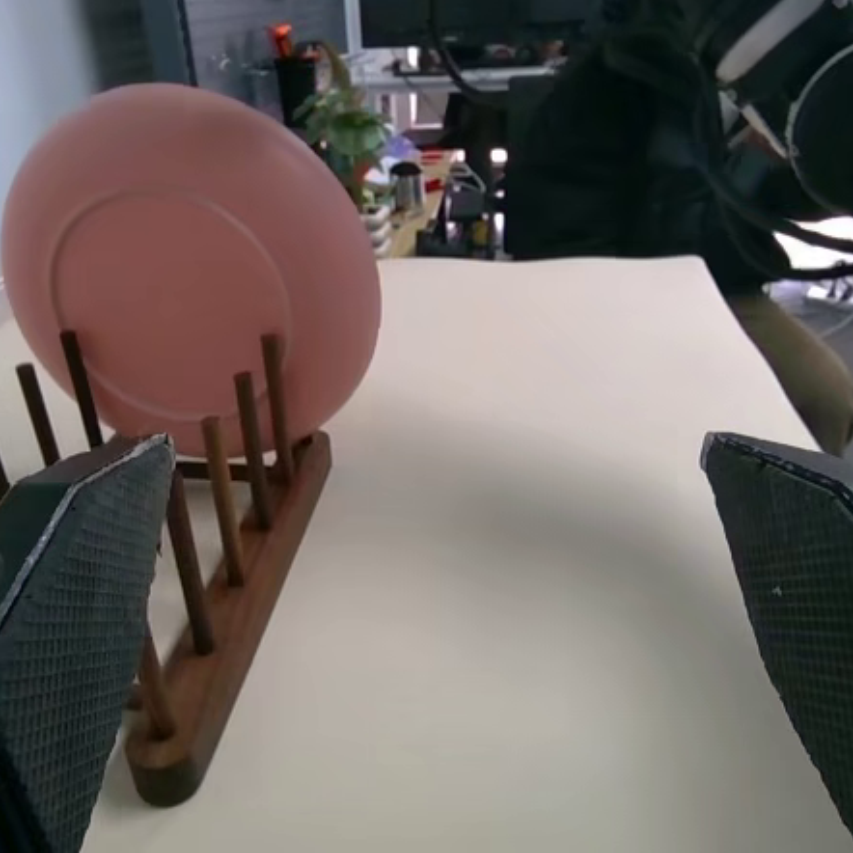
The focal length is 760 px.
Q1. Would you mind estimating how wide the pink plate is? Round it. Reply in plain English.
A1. The pink plate measures 18 centimeters across.

